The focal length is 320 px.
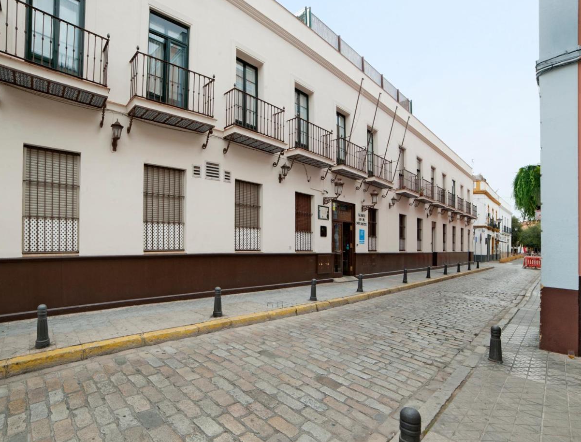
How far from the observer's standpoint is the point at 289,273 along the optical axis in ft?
35.6

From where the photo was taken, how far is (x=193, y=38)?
28.4ft

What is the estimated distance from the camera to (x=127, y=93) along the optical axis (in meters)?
7.49

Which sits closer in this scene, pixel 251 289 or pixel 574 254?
pixel 574 254

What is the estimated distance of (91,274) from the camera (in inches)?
268

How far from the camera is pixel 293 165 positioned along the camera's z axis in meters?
11.2

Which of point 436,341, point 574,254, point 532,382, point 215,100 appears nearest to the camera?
point 532,382

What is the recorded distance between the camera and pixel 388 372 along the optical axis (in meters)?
4.19

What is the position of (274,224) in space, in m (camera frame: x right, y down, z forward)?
(-0.51, 0.13, 10.54)

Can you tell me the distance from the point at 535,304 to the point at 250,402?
10.1 metres

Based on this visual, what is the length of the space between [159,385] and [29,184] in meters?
5.24

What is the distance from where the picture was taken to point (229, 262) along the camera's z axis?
9092 mm

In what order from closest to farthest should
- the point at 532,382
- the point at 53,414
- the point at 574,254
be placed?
the point at 53,414 → the point at 532,382 → the point at 574,254

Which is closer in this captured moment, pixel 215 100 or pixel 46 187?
pixel 46 187

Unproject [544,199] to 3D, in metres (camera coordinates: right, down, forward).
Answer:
(4.12, -0.35, 5.06)

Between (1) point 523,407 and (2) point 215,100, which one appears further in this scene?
(2) point 215,100

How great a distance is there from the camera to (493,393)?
3.58 metres

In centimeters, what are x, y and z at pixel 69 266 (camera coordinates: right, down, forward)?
(-449, 93, 654)

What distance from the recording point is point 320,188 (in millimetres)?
12297

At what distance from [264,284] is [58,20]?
25.9ft

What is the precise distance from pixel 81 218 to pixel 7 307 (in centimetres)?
203

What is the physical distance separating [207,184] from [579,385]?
825cm

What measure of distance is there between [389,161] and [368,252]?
5.34 metres
